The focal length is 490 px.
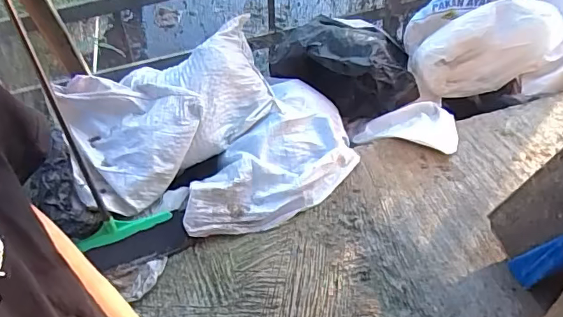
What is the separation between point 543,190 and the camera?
1154 mm

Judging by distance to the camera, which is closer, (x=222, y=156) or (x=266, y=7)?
(x=222, y=156)

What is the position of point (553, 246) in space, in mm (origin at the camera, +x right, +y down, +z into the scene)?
(590, 191, 1127)

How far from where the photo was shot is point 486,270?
1345 mm

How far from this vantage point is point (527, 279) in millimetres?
1286

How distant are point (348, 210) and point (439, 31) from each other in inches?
30.03

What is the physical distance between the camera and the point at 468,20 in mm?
1793

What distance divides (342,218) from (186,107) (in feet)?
1.978

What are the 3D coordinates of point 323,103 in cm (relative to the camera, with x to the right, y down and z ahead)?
(14.6, -19.6, 172.8)

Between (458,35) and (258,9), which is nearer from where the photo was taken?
(458,35)

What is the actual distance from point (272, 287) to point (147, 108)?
701 mm

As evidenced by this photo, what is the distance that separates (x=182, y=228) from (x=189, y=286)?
169 mm

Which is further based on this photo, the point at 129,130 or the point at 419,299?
the point at 129,130

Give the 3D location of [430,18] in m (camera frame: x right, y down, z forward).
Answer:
(0.573, -0.543, 1.920)

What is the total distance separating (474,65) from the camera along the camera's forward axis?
1890mm

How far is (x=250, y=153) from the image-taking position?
154.3 cm

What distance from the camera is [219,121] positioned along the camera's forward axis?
1.614m

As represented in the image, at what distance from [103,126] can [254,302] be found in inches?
28.86

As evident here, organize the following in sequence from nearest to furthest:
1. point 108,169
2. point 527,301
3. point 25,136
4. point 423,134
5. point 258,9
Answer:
point 25,136 < point 527,301 < point 108,169 < point 423,134 < point 258,9

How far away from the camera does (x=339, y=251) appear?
1.442 meters

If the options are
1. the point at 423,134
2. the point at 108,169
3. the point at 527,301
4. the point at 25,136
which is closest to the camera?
the point at 25,136

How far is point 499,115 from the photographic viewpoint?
1.777m

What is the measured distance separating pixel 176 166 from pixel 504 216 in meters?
0.919
